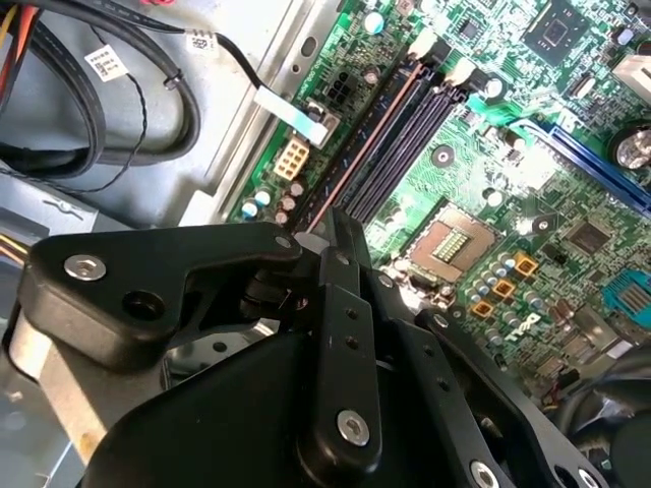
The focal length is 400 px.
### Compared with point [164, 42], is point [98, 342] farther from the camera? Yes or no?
No

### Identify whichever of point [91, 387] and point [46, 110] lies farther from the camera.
Point [46, 110]

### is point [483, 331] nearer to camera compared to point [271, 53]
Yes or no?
No

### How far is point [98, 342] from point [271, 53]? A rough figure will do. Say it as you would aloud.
Seventeen centimetres

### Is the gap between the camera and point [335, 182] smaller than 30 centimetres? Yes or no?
Yes

